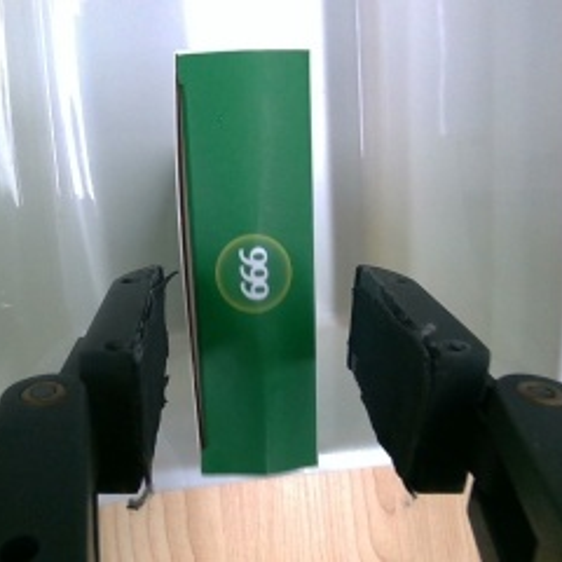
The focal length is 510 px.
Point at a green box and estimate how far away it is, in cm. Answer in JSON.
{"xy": [247, 158], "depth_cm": 10.8}
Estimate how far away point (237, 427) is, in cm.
11.5
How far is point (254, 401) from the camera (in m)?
0.114
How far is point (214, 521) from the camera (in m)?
0.271
